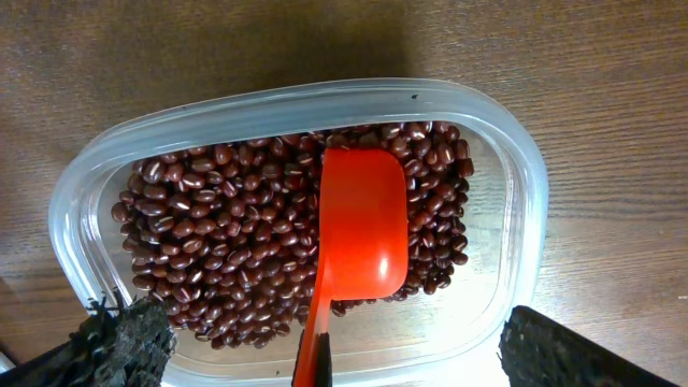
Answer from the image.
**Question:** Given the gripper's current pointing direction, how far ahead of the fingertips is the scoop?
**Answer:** 2.6 centimeters

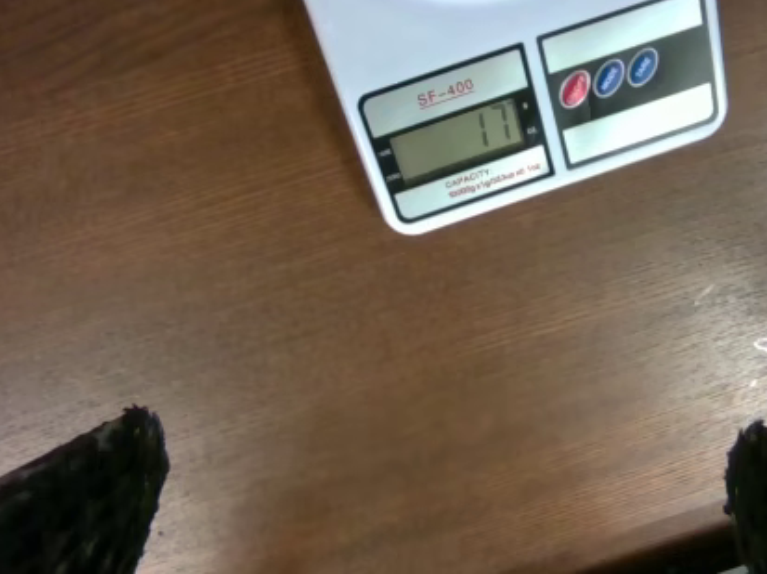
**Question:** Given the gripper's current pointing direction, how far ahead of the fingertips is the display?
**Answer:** 16.7 centimeters

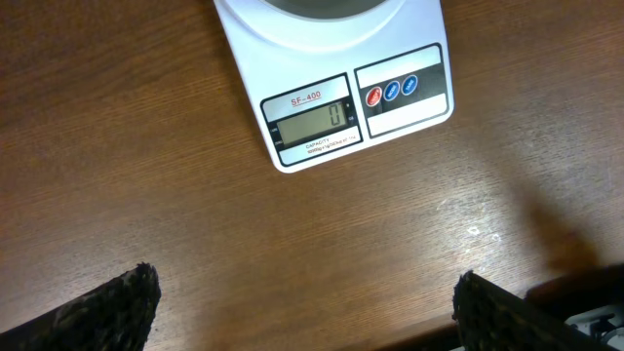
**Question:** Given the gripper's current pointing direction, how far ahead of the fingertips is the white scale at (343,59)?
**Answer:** 17.3 centimeters

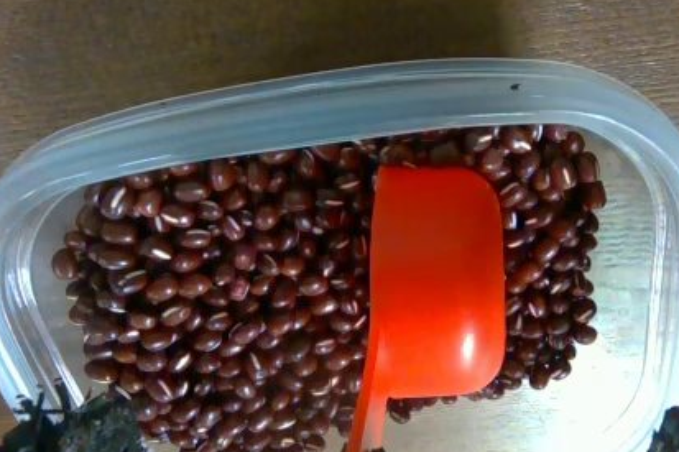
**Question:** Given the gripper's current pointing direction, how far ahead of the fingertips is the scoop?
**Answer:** 2.3 centimeters

